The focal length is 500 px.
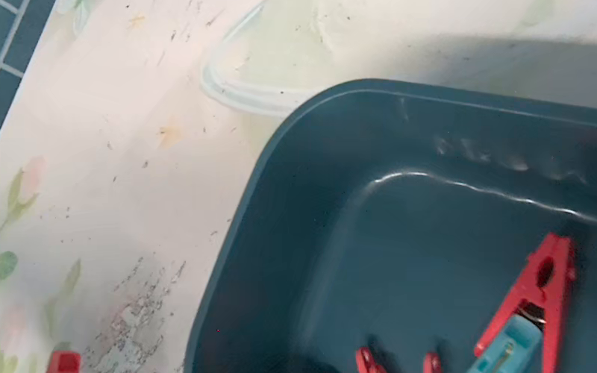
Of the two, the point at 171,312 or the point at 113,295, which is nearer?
the point at 171,312

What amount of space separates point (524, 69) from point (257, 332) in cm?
17.4

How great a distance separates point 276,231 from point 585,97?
5.88 inches

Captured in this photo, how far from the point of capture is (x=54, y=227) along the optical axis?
436 mm

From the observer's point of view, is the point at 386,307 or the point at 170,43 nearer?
the point at 386,307

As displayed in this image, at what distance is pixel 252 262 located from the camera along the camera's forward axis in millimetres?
234

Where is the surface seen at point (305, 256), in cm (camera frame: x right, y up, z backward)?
(0.4, -3.3, -25.9)

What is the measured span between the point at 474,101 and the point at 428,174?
0.245 ft

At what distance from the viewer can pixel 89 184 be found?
42.6cm

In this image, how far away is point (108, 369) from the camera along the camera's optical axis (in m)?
0.346

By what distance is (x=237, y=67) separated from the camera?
0.361 metres

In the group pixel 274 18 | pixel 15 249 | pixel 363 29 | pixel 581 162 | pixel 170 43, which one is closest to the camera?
pixel 581 162

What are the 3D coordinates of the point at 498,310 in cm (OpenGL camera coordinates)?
(8.2, -4.7, -20.8)

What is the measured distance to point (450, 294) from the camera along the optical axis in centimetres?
22.9

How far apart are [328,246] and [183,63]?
0.208 meters

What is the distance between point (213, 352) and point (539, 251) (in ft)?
0.469

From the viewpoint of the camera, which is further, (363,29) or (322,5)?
(322,5)

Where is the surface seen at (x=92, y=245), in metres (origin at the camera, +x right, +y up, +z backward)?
(-0.163, -0.043, -0.398)

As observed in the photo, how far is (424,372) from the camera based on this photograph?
0.741ft

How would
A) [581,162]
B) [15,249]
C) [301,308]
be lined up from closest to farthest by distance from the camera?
[581,162], [301,308], [15,249]

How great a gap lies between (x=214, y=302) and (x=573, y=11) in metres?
0.208

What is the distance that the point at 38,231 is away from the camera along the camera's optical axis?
44.9cm

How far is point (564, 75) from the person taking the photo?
23.0 centimetres
